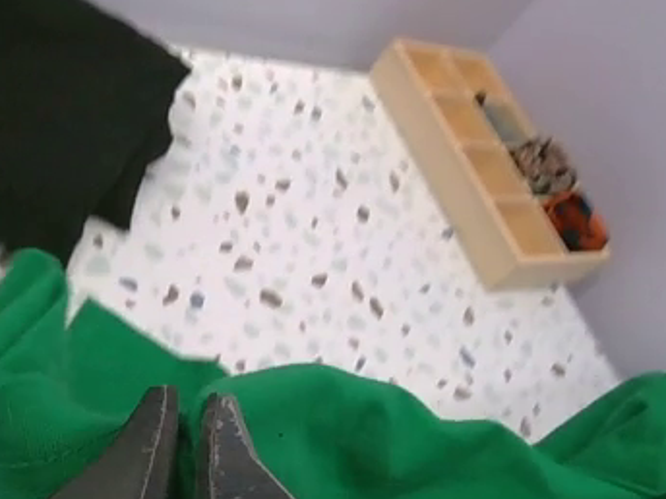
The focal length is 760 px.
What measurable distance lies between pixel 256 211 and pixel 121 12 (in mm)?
248

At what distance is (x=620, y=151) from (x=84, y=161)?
2.041 ft

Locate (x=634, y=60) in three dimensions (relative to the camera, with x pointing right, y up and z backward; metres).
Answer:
(0.331, 0.209, -0.894)

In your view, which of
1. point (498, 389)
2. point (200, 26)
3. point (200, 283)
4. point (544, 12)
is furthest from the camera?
point (544, 12)

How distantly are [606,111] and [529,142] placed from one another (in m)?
0.097

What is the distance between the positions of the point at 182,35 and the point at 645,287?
1.880 ft

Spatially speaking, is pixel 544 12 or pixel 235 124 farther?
pixel 544 12

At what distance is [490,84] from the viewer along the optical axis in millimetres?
979

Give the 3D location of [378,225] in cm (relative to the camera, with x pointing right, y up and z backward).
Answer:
(4.3, 2.4, -77.4)

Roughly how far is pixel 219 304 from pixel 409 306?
205mm

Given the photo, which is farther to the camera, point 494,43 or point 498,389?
point 494,43

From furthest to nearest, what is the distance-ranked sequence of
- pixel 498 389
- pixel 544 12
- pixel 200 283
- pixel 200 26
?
1. pixel 544 12
2. pixel 200 26
3. pixel 498 389
4. pixel 200 283

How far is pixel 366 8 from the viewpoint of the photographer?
877 mm

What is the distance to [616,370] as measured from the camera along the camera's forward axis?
0.893 m

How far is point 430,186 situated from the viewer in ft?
2.825

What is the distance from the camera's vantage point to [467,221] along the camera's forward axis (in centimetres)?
82.5

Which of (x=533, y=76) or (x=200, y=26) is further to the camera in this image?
(x=533, y=76)

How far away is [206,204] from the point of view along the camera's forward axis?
65.9 cm

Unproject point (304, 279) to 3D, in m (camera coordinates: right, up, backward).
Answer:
(-0.026, -0.027, -0.672)

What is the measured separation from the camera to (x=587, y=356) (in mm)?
838

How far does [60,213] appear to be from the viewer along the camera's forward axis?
516 mm

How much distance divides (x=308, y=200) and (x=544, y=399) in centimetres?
30.0

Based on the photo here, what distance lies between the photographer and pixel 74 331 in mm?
513
